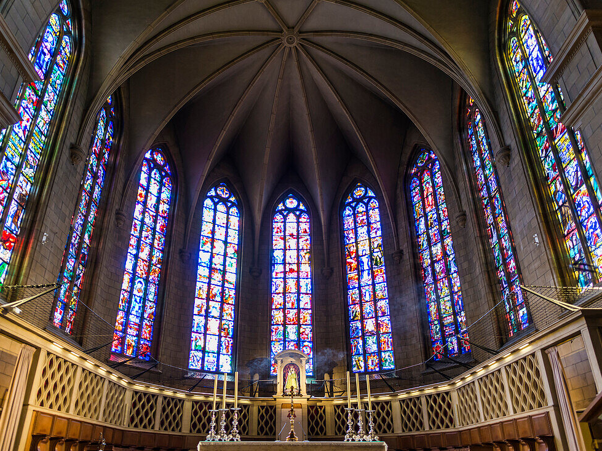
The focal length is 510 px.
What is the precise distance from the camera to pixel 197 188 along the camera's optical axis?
69.5ft

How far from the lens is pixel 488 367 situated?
13.6m

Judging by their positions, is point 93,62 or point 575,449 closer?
point 575,449

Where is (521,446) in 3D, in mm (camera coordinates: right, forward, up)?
(5203, 12292, -5229)

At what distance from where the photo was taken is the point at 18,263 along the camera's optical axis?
37.5 feet

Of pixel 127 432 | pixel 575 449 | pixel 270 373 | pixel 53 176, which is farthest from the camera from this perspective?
pixel 270 373

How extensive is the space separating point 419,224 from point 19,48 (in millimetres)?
14840

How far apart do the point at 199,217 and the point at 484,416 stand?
1310cm

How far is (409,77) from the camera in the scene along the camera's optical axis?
1965cm

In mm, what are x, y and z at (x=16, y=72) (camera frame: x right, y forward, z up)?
(-5664, 10125, 3039)

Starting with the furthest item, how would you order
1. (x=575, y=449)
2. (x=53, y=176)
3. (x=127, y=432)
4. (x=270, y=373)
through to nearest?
1. (x=270, y=373)
2. (x=127, y=432)
3. (x=53, y=176)
4. (x=575, y=449)

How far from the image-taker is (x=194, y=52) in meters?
19.3

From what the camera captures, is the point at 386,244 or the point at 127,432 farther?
the point at 386,244

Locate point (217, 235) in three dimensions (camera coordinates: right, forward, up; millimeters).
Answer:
(-3512, 21696, -429)

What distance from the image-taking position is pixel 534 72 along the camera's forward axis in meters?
13.5

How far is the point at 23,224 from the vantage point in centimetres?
1181

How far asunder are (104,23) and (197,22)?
10.7ft

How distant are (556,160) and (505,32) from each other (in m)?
4.95

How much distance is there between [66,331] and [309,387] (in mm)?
8869

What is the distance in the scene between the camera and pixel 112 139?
1780 cm

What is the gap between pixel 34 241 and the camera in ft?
38.9

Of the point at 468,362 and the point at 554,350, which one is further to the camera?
the point at 468,362

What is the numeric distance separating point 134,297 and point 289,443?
10.2 m
